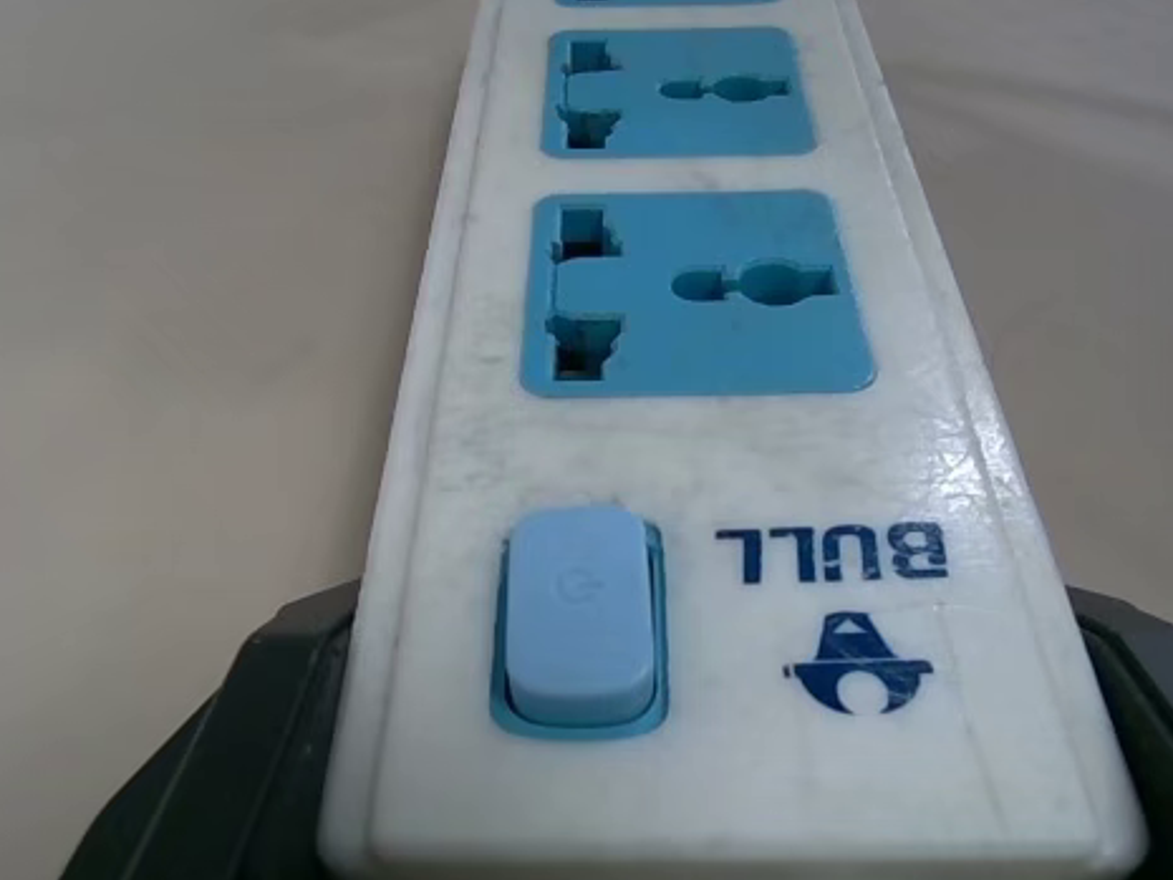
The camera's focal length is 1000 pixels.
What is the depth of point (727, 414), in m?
0.09
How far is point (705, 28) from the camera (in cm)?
13.9
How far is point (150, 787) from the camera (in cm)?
6.5
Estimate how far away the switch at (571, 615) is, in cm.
6.8
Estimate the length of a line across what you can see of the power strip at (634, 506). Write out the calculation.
Real size ~ 5.4 cm
Endpoints: (383, 481), (1046, 547)
Size in the image = sqrt((1046 - 383)**2 + (547 - 481)**2) = 666 px
